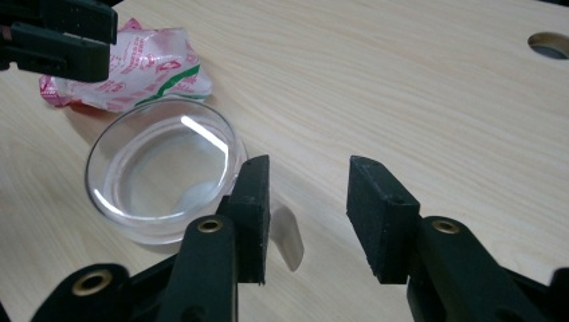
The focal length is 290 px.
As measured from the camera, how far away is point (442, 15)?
366mm

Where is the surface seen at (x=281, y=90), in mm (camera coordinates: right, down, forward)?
(-3, -76, 315)

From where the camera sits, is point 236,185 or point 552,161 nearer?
point 236,185

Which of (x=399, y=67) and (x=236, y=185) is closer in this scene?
(x=236, y=185)

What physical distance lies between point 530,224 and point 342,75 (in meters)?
0.212

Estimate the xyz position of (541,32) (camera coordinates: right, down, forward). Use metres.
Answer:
(0.294, -0.146, 0.332)

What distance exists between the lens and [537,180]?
233 millimetres

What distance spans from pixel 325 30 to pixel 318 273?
295 mm

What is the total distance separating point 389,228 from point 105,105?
286mm

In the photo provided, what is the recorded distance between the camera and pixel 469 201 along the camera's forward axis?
0.748 ft

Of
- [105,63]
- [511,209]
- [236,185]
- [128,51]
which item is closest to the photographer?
[236,185]

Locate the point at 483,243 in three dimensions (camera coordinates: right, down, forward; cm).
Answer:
(14.5, 6.0, 21.0)

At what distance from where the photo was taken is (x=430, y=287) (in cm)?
6.7

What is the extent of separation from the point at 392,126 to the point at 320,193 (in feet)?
0.325

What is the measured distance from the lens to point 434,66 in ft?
1.034

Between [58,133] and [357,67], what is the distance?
333 millimetres

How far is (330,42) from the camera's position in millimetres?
354

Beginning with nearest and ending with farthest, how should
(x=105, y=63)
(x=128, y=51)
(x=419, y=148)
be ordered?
(x=105, y=63) < (x=419, y=148) < (x=128, y=51)

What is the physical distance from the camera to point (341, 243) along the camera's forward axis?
219 millimetres

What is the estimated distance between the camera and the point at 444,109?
0.281 m

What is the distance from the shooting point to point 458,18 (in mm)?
360

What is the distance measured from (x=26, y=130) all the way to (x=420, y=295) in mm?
407

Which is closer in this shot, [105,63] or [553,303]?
[553,303]
